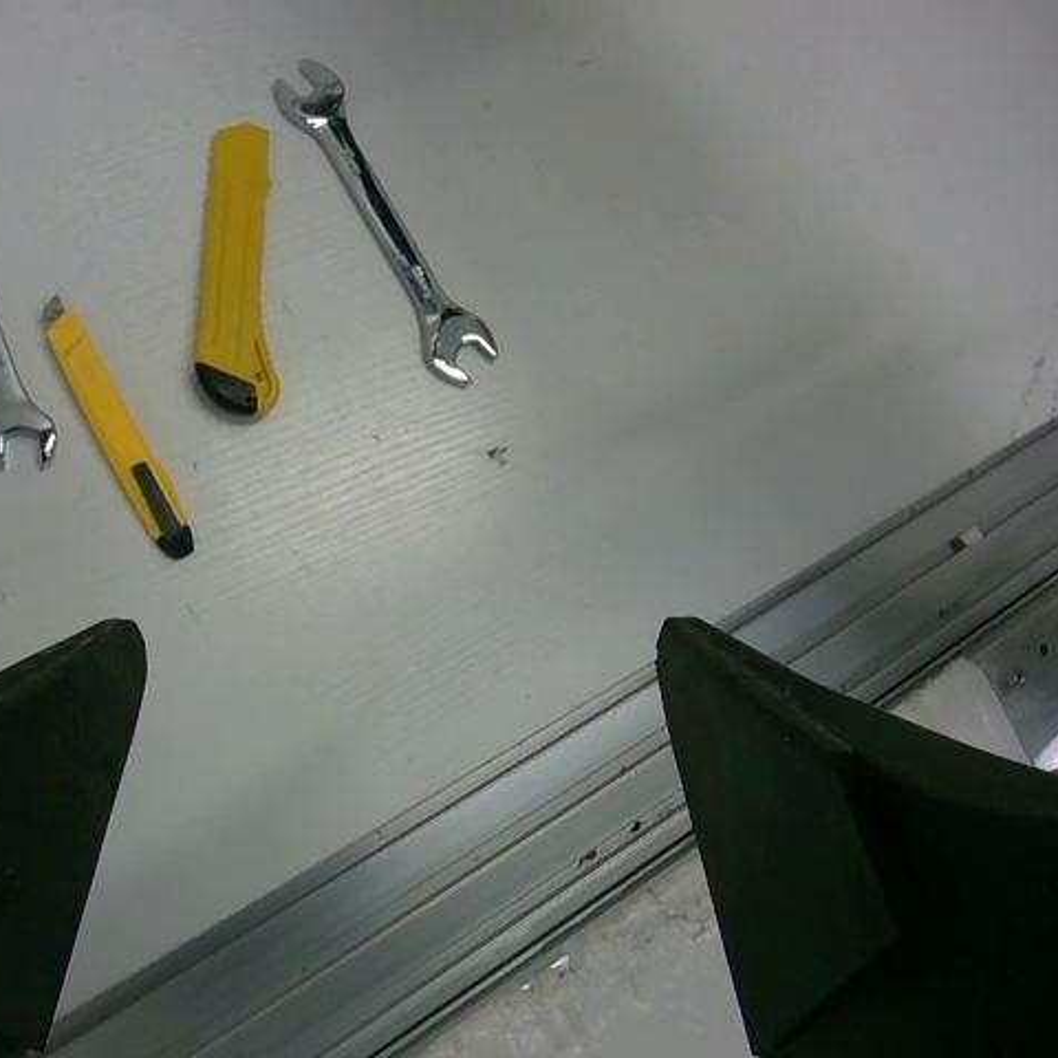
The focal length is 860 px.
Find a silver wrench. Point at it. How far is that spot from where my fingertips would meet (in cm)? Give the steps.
Where the fingertips would meet: at (397, 636), depth ≈ 14.9 cm
Silver wrench: at (452, 329), depth ≈ 37.3 cm
Ahead = object depth − fingertip depth = 37.3 − 14.9 = 22.4 cm
Right of the fingertips ≈ 1.5 cm
Down from the fingertips ≈ -10.8 cm
Distance = √(ahead² + right² + down²) = √(22.4² + 1.5² + (-10.8)²) = 24.9 cm
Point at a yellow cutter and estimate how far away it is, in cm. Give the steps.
Pixel: (148, 486)
Edge pixels: (48, 305), (185, 554)
Size in pixels = √((185 − 48)² + (554 − 305)²) = 284 px
Real size ≈ 10.7 cm
Distance from the camera = focal length × real size / size in pixels = 860 × 10.7 / 284 = 32.4 cm
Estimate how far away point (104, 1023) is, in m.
0.30
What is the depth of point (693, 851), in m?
0.38
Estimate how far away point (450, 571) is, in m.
0.36
